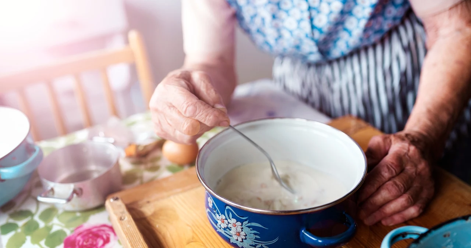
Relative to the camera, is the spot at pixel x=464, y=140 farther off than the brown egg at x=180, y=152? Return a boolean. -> True
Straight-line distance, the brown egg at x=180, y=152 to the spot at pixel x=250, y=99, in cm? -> 29.7 centimetres.
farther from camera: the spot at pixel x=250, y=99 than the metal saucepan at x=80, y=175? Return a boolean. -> True
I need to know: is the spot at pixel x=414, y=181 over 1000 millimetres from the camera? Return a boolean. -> False
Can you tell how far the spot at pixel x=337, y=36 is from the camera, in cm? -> 100.0 centimetres.
